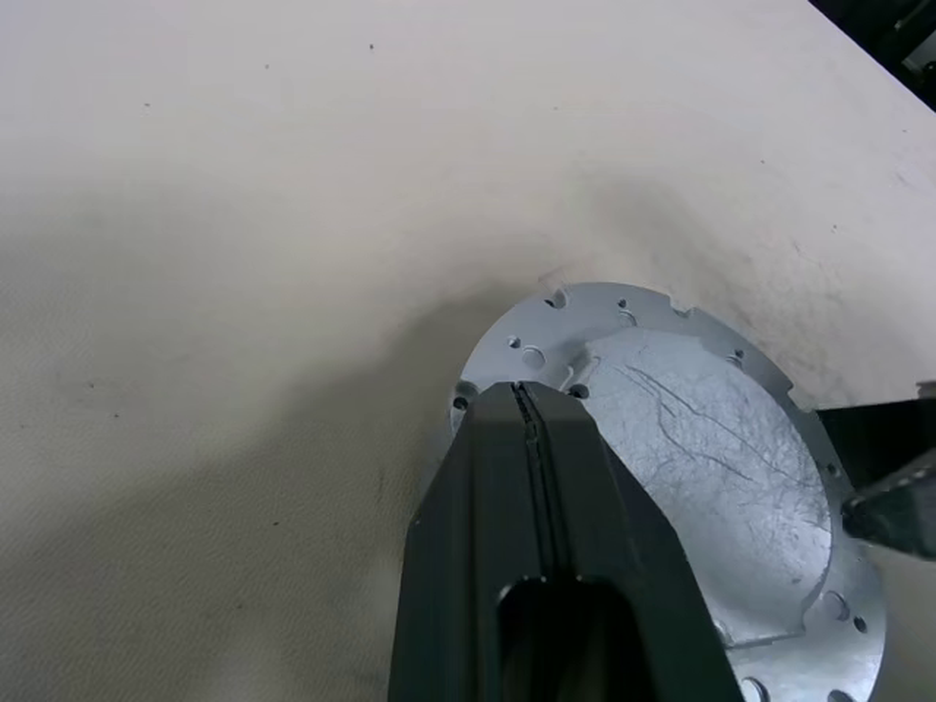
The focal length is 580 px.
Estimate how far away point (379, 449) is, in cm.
12.3
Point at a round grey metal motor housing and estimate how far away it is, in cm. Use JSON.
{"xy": [693, 408], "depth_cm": 11.4}
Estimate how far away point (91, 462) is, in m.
0.099
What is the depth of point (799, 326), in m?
0.213
